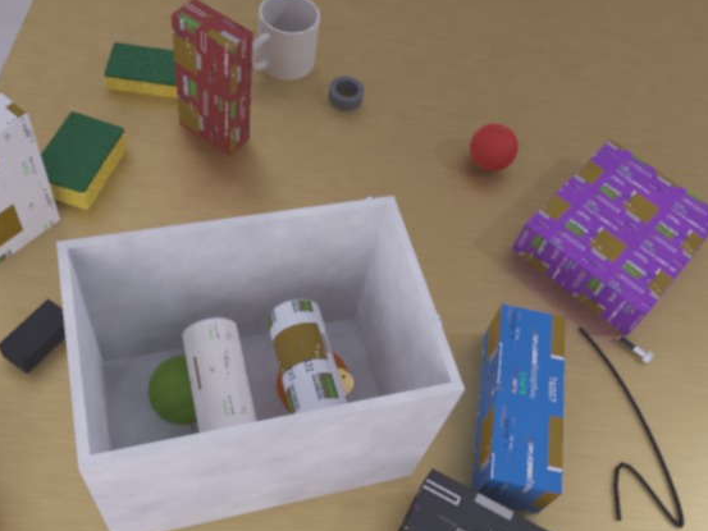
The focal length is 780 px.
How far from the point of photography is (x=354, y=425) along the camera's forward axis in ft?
2.063

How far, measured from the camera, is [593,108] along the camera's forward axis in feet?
3.784

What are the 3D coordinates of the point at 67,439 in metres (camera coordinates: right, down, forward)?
(-0.291, 0.177, 0.780)

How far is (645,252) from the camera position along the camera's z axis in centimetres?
94.6

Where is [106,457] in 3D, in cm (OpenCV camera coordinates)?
(-17.9, 13.9, 55.7)

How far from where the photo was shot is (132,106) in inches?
40.64

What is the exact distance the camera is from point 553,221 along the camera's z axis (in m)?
0.952

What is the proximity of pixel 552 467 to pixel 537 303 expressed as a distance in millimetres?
245

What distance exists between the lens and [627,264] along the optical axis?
0.932 metres

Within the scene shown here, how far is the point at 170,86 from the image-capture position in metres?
1.032

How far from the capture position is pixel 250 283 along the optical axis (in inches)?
30.43

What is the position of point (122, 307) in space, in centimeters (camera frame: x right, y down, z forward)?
(-22.4, 4.1, 74.7)

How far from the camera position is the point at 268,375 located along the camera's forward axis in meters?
0.845

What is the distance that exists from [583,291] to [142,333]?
520 mm
